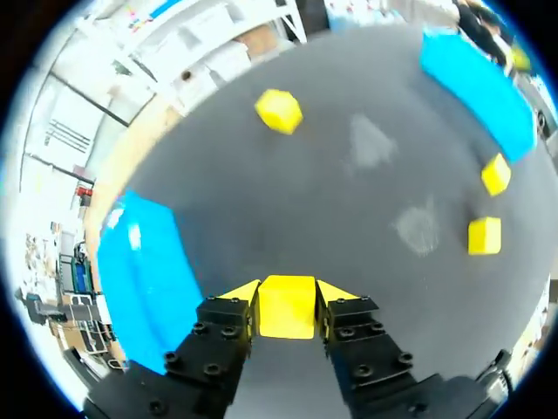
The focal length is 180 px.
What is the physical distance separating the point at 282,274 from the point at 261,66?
0.317 meters

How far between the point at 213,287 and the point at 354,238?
156 millimetres

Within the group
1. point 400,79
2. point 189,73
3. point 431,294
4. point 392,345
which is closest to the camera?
point 392,345

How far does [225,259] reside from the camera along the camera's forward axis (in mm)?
183

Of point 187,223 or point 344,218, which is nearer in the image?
point 344,218

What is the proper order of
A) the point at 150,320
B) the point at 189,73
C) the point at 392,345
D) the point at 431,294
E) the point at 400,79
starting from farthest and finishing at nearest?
the point at 189,73
the point at 400,79
the point at 431,294
the point at 150,320
the point at 392,345

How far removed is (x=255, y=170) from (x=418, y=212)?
17.4cm

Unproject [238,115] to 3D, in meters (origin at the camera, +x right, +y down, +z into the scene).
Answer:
(-0.067, -0.134, 0.220)

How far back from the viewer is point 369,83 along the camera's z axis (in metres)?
0.183

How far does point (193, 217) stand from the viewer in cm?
20.3

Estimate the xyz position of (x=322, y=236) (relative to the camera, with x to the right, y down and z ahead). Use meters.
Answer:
(0.031, 0.021, 0.165)

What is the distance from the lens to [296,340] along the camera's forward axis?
0.149 metres

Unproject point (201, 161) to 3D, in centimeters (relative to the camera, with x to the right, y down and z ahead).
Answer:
(-11.4, -7.0, 21.9)

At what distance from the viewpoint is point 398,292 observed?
136mm

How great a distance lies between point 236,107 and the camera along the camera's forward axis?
224mm

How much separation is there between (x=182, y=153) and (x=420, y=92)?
1.187 ft

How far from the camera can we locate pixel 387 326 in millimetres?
131

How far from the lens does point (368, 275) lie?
147 millimetres

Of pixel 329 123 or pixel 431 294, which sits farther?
pixel 329 123

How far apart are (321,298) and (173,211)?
0.218 metres

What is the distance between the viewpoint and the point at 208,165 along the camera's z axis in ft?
0.702

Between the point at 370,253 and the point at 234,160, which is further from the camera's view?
the point at 234,160

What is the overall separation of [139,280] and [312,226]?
0.541 feet
